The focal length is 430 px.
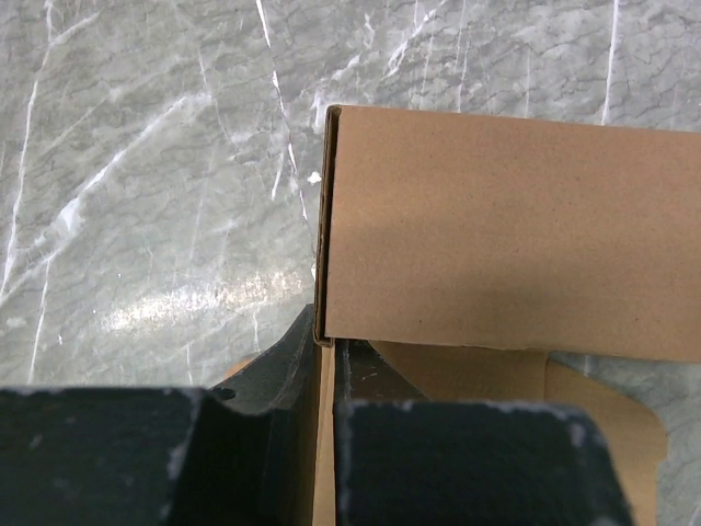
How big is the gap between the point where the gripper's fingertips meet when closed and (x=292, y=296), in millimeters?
58

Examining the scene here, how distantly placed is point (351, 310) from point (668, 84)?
227 millimetres

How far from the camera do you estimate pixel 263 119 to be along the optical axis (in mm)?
215

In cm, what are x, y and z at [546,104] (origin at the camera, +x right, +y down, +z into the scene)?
(10.0, -8.2, 21.7)

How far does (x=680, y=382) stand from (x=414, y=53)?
8.10 inches

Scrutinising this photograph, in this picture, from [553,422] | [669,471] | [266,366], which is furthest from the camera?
[669,471]

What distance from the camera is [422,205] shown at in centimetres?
10.5

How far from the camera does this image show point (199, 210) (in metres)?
0.209

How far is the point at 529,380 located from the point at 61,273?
0.226 metres

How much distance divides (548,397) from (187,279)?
176 millimetres

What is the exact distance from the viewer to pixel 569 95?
0.218 meters

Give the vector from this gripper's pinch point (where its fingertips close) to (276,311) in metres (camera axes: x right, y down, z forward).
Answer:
(-0.028, 0.004, 0.053)

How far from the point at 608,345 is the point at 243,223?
0.526 feet

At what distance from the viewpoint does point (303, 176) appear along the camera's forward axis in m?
0.211

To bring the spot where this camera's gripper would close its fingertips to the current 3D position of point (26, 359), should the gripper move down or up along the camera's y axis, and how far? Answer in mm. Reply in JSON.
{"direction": "down", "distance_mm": 26}

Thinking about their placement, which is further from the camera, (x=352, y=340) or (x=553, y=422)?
(x=352, y=340)

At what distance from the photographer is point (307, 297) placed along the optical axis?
7.99 inches

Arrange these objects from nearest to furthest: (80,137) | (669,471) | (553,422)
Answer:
(553,422)
(669,471)
(80,137)

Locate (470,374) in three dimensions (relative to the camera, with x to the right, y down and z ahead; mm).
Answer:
(55, 49, 195)

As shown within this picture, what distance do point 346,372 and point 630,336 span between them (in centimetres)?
6.9

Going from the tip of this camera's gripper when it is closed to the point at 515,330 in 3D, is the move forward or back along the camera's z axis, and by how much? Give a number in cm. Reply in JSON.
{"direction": "back", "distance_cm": 4.8}

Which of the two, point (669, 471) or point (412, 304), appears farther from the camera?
point (669, 471)

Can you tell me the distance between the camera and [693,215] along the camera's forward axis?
10.4 centimetres

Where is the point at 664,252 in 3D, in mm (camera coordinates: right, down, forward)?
(77, -3, 103)

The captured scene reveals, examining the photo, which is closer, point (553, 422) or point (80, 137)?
point (553, 422)

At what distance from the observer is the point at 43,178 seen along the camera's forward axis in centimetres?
21.1

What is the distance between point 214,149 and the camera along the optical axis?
213 mm
